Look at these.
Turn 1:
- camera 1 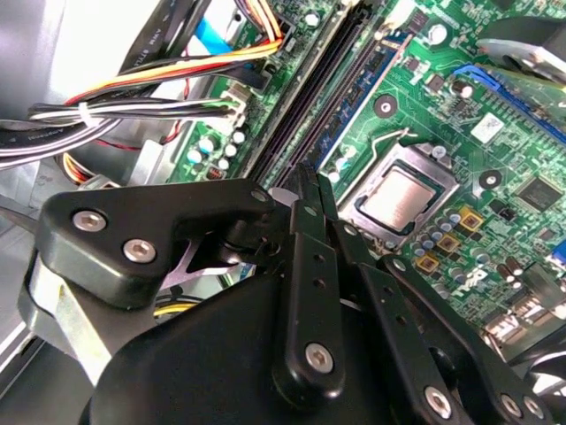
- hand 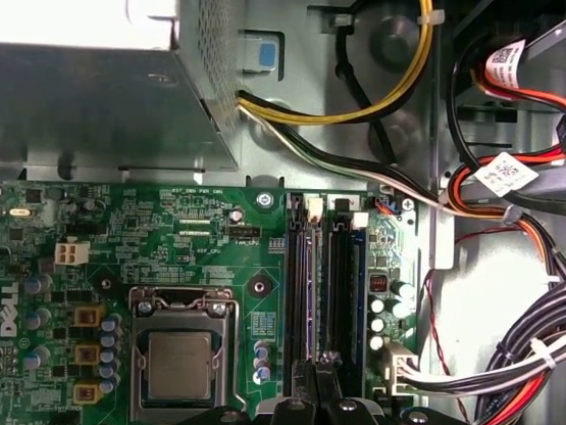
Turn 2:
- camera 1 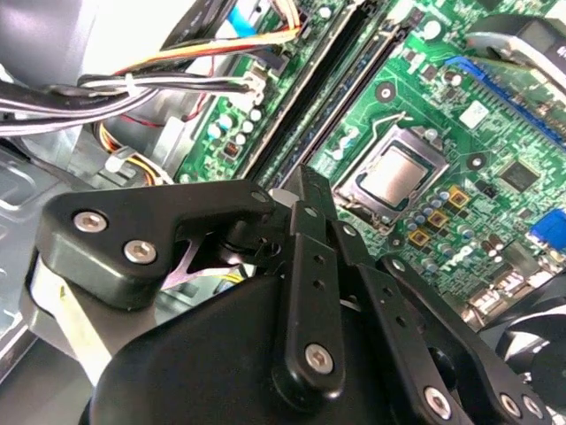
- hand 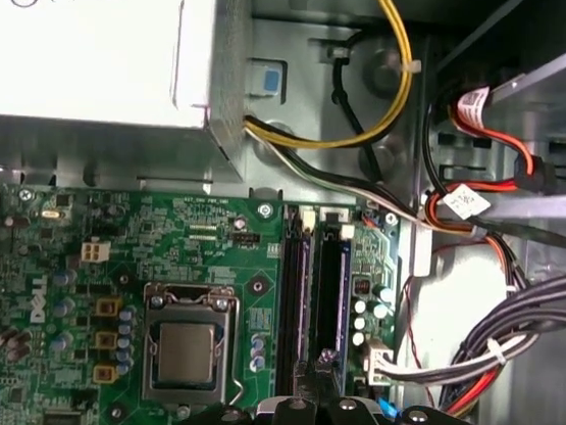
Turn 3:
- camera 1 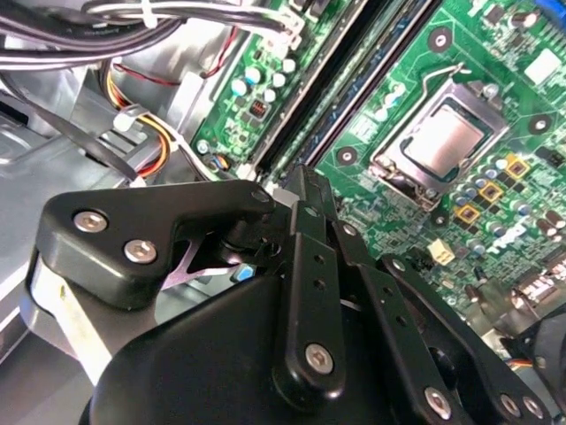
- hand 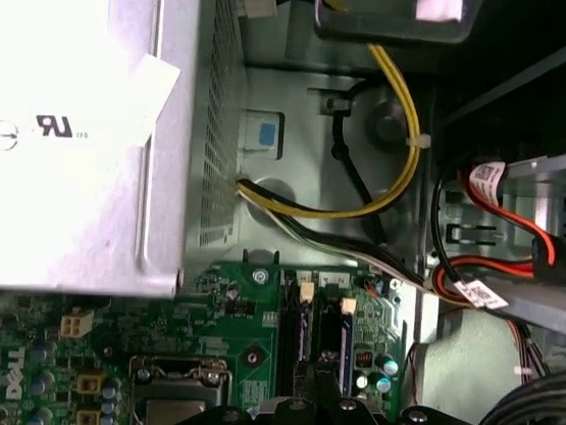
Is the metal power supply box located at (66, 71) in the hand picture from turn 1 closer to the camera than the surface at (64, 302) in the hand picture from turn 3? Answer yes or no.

Yes.

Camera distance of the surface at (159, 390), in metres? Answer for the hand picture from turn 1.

0.192

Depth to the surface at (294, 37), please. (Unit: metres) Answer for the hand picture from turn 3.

0.184

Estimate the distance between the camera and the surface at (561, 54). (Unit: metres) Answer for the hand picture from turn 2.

0.137

